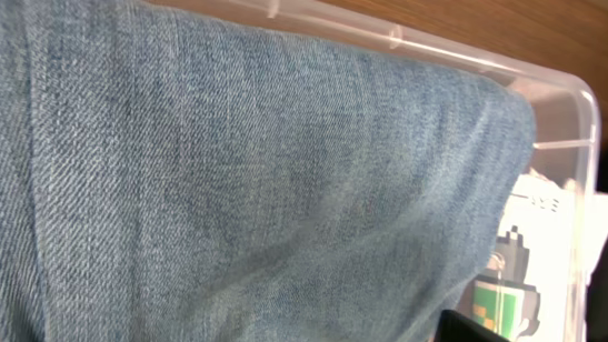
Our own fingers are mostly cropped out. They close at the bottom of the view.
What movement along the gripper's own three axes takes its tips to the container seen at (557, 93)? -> Right: 5.9 in, up: 1.6 in and forward: 4.7 in
